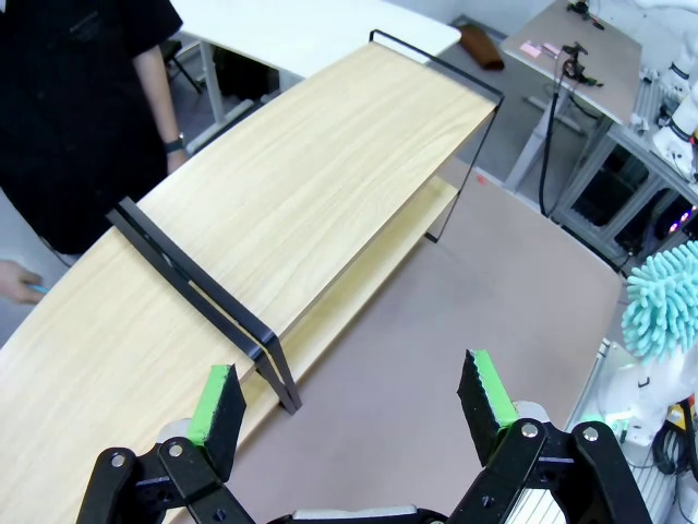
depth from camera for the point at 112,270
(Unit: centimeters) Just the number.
31.3
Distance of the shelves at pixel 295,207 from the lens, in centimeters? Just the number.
35.6
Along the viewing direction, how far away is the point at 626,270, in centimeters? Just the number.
167.0
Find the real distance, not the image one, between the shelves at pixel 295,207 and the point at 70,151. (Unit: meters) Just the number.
0.435
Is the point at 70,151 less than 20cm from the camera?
Nope.
